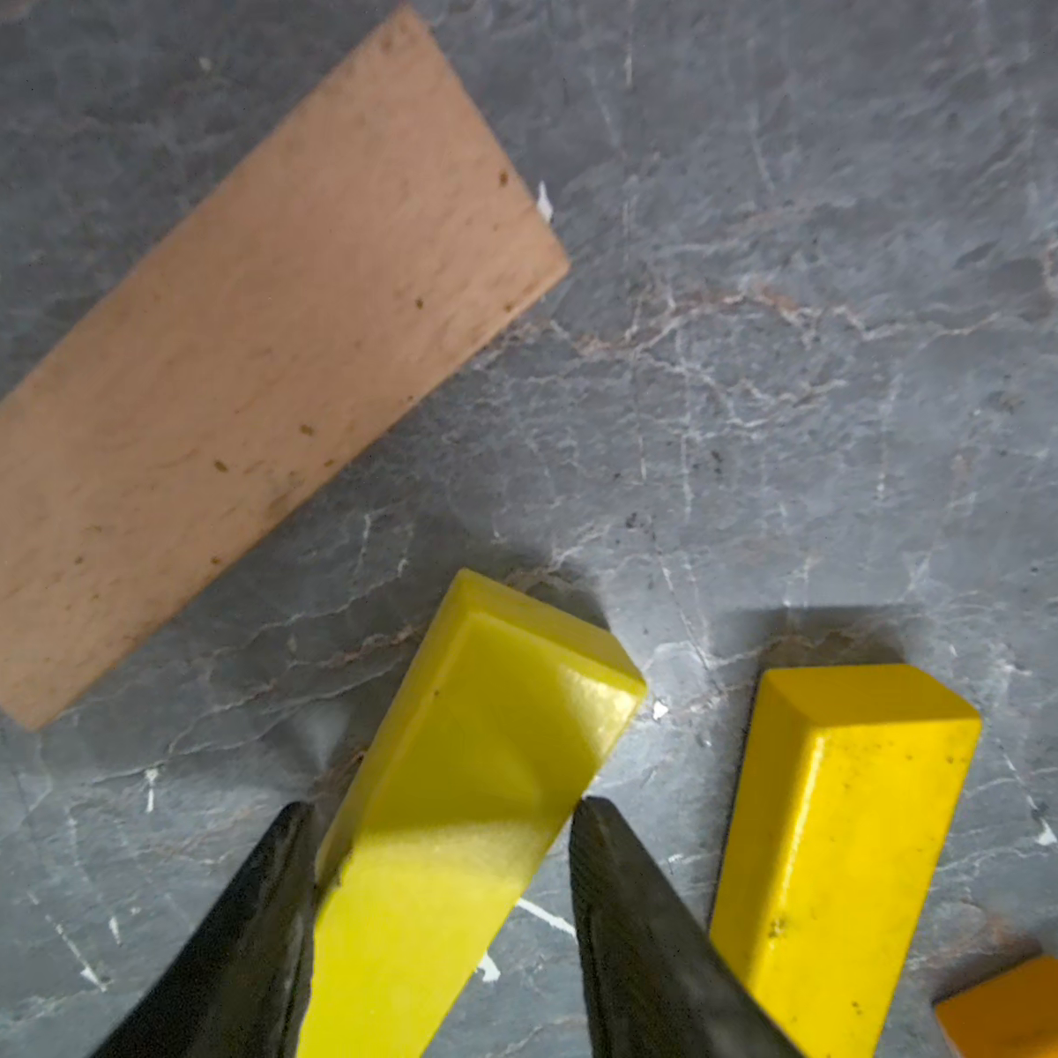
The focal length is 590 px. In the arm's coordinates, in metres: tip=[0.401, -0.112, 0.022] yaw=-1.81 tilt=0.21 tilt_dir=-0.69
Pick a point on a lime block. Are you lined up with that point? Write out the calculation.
Lime block: pixel (473, 726)
Spot straight below the gripper: (445, 840)
Offset right in the image ≈ 0.003 m
Offset up in the image ≈ 0.026 m
Image right, in the arm's axes = (cos(yaw), sin(yaw)) = (cos(-1.81), sin(-1.81)) = (-0.237, -0.972)
Image up, in the arm's axes = (-sin(yaw), cos(yaw)) = (0.972, -0.237)
Move = offset right · image right + offset up · image up = 0.003 · (-0.237, -0.972) + 0.026 · (0.972, -0.237) = (0.025, -0.009) m
Goal = tip + move = (0.401, -0.112) + (0.025, -0.009) = (0.426, -0.121) m
Length of the move = √(0.025² + (-0.009)²) = 0.027 m
Lined up (within 0.02 m)? 0.027 ≥ 0.02, so no
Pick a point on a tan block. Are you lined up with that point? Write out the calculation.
Tan block: pixel (204, 367)
Spot straight below the gripper: (445, 840)
Offset right in the image ≈ -0.027 m
Offset up in the image ≈ 0.070 m
Image right, in the arm's axes = (cos(yaw), sin(yaw)) = (cos(-1.81), sin(-1.81)) = (-0.237, -0.972)
Image up, in the arm's axes = (-sin(yaw), cos(yaw)) = (0.972, -0.237)
Move = offset right · image right + offset up · image up = -0.027 · (-0.237, -0.972) + 0.070 · (0.972, -0.237) = (0.074, 0.010) m
Goal = tip + move = (0.401, -0.112) + (0.074, 0.010) = (0.475, -0.102) m
Length of the move = √(0.074² + 0.010²) = 0.075 m
Lined up (within 0.02 m)? 0.075 ≥ 0.02, so no
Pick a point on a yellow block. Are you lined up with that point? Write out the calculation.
Yellow block: pixel (838, 824)
Spot straight below the gripper: (445, 840)
Offset right in the image ≈ 0.062 m
Offset up in the image ≈ 0.004 m
Image right, in the arm's axes = (cos(yaw), sin(yaw)) = (cos(-1.81), sin(-1.81)) = (-0.237, -0.972)
Image up, in the arm's axes = (-sin(yaw), cos(yaw)) = (0.972, -0.237)
Move = offset right · image right + offset up · image up = 0.062 · (-0.237, -0.972) + 0.004 · (0.972, -0.237) = (-0.011, -0.061) m
Goal = tip + move = (0.401, -0.112) + (-0.011, -0.061) = (0.390, -0.173) m
Length of the move = √((-0.011)² + (-0.061)²) = 0.062 m
Lined up (within 0.02 m)? 0.062 ≥ 0.02, so no
